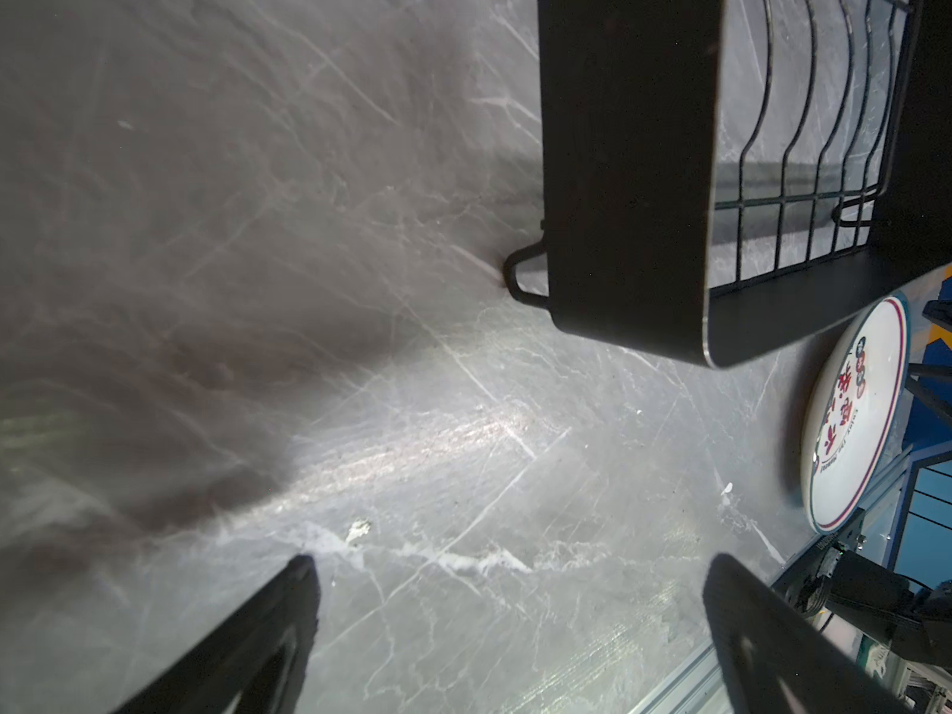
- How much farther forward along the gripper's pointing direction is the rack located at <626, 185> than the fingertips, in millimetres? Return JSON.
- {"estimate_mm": 30}
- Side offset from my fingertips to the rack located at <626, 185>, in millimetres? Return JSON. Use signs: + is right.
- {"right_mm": 24}
